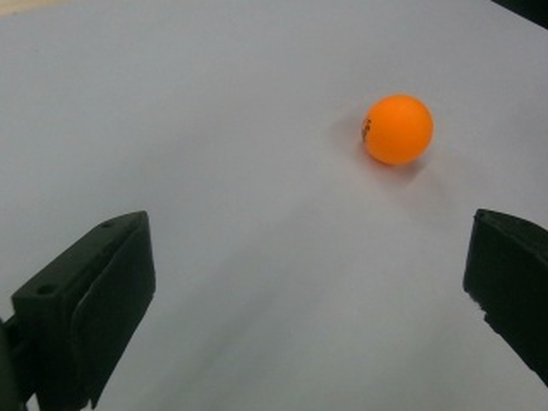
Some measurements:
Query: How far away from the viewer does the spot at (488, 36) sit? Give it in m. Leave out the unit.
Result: 0.346
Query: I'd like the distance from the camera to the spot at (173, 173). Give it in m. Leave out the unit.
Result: 0.203
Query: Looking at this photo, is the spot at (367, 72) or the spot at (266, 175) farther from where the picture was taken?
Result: spot at (367, 72)
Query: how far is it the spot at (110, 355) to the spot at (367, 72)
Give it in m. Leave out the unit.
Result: 0.269
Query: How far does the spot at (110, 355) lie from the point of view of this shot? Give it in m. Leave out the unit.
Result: 0.075
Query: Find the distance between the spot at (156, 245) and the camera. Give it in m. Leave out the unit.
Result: 0.178
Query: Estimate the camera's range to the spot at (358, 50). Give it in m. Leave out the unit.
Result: 0.300
